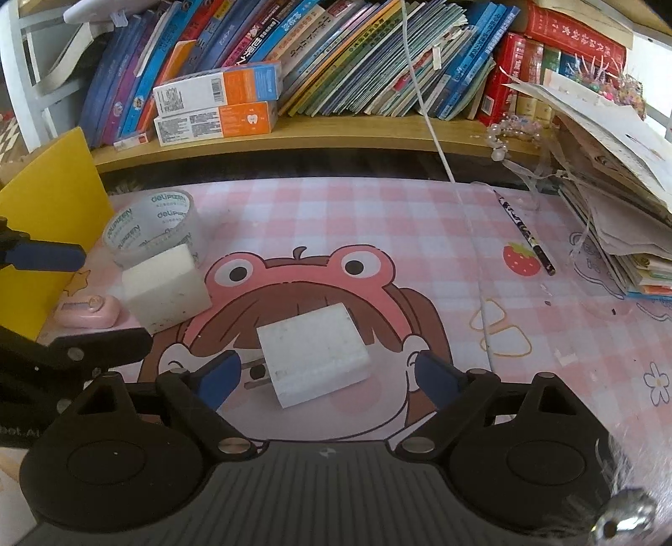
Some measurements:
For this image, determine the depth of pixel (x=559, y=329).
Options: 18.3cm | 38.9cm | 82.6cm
18.3cm

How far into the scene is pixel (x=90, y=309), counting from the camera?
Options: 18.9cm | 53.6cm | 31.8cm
18.9cm

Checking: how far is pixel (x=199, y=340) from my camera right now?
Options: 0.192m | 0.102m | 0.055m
0.192m

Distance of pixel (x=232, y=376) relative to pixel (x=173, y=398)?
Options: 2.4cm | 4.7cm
4.7cm

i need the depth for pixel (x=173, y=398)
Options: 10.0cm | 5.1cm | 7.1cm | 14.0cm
7.1cm

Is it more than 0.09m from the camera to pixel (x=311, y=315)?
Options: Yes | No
Yes

